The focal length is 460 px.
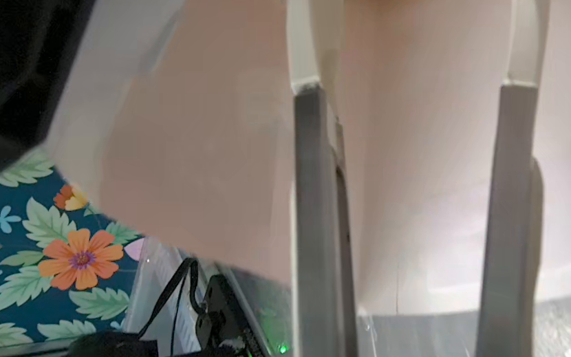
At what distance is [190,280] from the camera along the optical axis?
531mm

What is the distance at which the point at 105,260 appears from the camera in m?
0.71

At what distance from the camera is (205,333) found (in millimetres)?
476

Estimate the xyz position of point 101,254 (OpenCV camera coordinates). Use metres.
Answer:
(-0.229, 0.092, 0.702)

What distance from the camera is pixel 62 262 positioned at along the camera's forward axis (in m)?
0.69

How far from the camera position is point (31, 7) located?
0.303 feet

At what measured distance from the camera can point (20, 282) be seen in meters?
0.68

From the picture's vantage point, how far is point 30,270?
675 mm

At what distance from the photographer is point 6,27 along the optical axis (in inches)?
3.78

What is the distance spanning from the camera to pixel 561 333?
183mm
